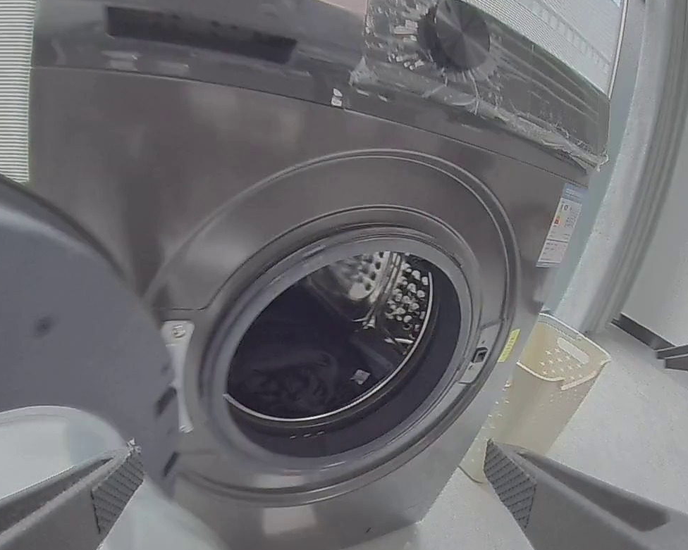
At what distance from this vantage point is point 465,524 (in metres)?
0.71

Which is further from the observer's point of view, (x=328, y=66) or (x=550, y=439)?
(x=550, y=439)

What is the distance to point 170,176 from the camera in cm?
21.9

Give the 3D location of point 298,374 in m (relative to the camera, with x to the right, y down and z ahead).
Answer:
(-0.063, 0.141, 0.505)

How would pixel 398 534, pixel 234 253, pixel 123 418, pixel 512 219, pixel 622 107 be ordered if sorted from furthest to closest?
pixel 622 107
pixel 398 534
pixel 512 219
pixel 234 253
pixel 123 418

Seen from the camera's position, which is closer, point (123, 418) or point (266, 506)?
point (123, 418)

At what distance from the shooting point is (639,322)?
2.04 metres

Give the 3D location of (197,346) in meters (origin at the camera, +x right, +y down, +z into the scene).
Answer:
(-0.123, 0.061, 0.289)

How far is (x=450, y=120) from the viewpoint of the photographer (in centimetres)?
28.4

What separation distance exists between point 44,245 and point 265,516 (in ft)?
1.60

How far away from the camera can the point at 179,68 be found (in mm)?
189

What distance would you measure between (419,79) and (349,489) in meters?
0.52

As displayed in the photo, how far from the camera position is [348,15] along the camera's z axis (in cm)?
21.4

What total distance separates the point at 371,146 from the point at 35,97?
233 mm

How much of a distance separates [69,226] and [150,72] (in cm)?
11.6

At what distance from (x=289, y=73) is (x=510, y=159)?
0.23 metres

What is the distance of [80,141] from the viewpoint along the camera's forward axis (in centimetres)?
18.2

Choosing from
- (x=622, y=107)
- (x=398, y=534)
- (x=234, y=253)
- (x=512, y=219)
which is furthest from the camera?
(x=622, y=107)

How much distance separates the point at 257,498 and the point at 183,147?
1.398 feet

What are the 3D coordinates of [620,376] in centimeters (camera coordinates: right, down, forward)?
(135.8, 49.5, 153.2)

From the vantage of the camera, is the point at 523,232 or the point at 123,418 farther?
the point at 523,232

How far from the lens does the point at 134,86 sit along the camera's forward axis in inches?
7.16

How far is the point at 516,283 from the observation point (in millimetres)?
439
